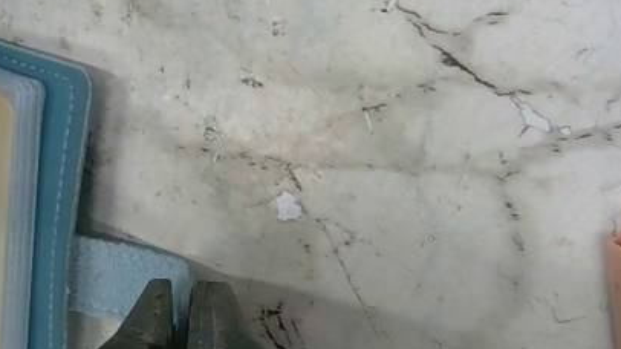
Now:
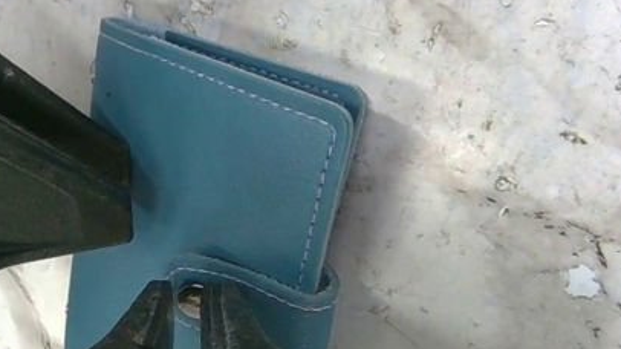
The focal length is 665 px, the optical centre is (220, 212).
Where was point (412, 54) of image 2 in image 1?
[116, 32]
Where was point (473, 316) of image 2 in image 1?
[214, 257]
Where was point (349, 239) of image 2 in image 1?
[103, 210]
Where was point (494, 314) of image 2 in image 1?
[230, 251]
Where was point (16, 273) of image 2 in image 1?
out of view
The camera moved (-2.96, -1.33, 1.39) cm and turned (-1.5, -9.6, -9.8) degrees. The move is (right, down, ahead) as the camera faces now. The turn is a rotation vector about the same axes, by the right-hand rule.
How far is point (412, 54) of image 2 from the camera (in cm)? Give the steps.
Same point in image 1: (116, 32)
Lens distortion: small
Corrected for the turn = (116, 32) rotated by (1.5, 9.6, 9.8) degrees = (261, 9)
Parallax in x = 261 - 412 = -151 px
Pixels from centre = 261 - 220 = 41 px
Depth = (focal length * move right - pixels from centre * move ahead) / parallax = (665 * (-2.96) - 41 * 1.39) / (-151) = (-1968.4 - 56.99) / (-151) = -2025.39 / (-151) = 13.4 cm
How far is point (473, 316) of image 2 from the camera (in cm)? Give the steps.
Same point in image 1: (214, 257)
Lens distortion: small
Corrected for the turn = (214, 257) rotated by (1.5, 9.6, 9.8) degrees = (319, 248)
Parallax in x = 319 - 473 = -154 px
Pixels from centre = 319 - 220 = 99 px
Depth = (focal length * move right - pixels from centre * move ahead) / parallax = (665 * (-2.96) - 99 * 1.39) / (-154) = (-1968.4 - 137.61) / (-154) = -2106.01 / (-154) = 13.7 cm
